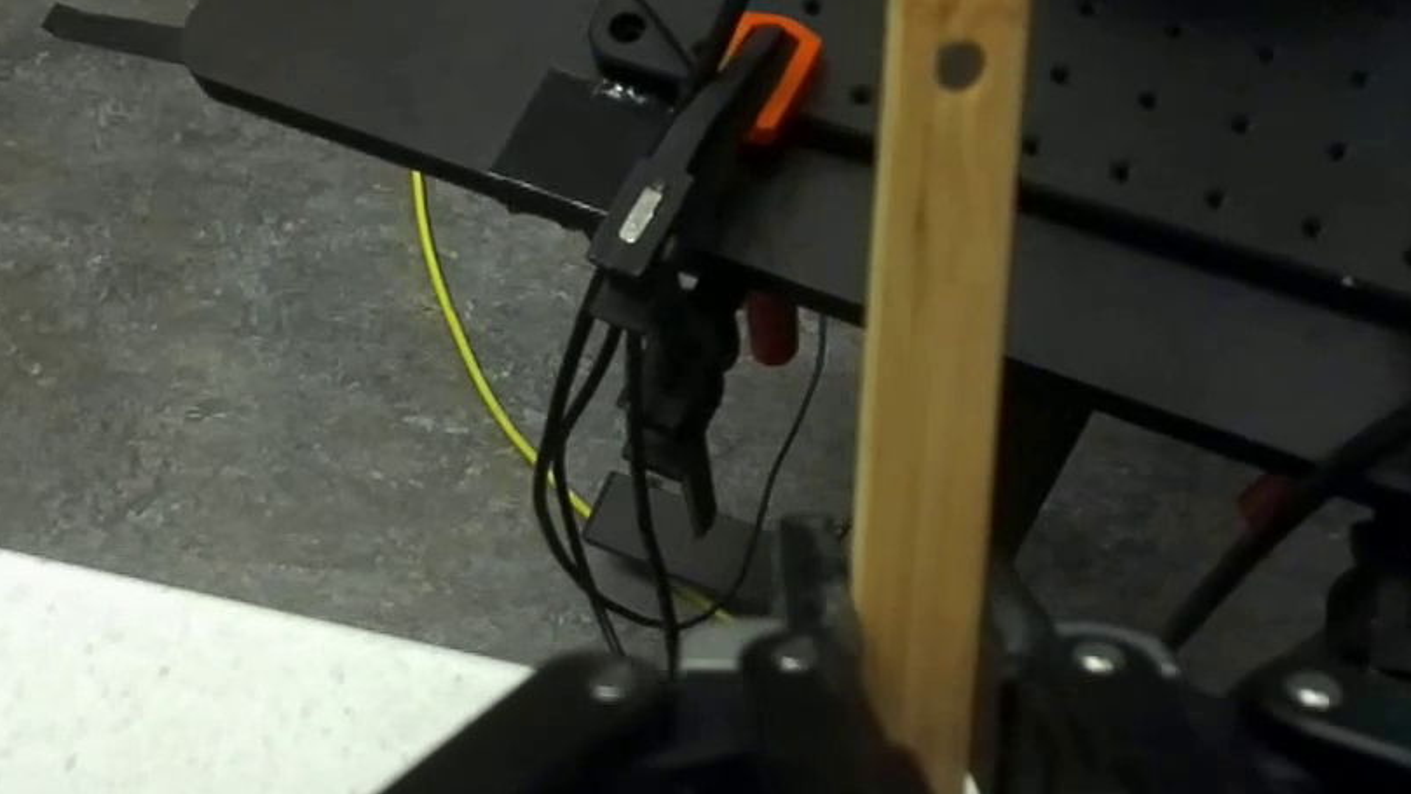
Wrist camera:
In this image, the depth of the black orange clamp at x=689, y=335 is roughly 39.7 cm.
